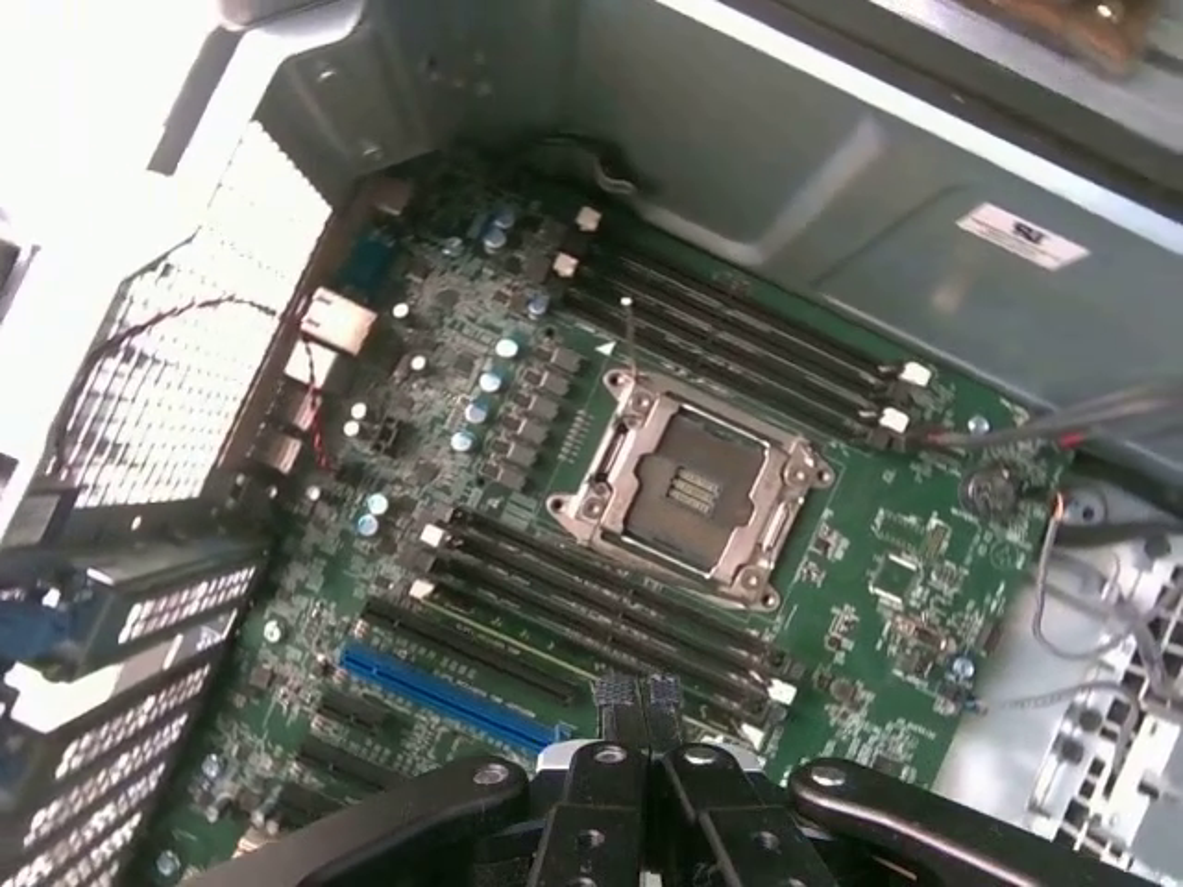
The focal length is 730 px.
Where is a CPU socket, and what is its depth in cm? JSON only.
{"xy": [695, 488], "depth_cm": 29.7}
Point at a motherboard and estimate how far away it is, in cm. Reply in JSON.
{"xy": [618, 457], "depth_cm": 29.3}
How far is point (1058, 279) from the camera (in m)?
0.21
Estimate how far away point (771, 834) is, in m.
0.08
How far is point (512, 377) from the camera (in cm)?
29.6
